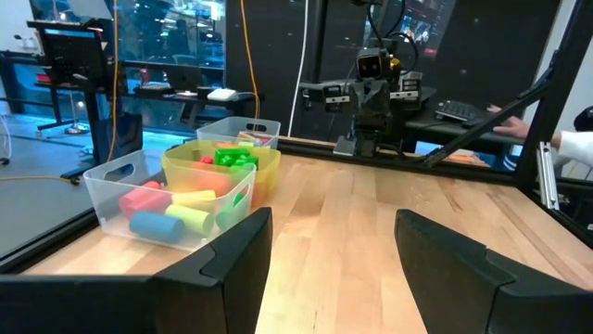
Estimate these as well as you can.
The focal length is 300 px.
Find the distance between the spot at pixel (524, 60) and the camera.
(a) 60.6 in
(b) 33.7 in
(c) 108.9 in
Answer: c
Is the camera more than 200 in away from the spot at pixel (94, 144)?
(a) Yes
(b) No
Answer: b
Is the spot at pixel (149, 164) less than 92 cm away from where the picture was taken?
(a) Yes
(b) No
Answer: a
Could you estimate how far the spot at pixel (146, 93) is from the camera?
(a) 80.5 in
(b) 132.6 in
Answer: a
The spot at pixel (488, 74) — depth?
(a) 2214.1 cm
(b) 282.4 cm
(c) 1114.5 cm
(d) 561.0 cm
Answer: b
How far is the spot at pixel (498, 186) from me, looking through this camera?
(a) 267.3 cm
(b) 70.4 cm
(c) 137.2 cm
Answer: b
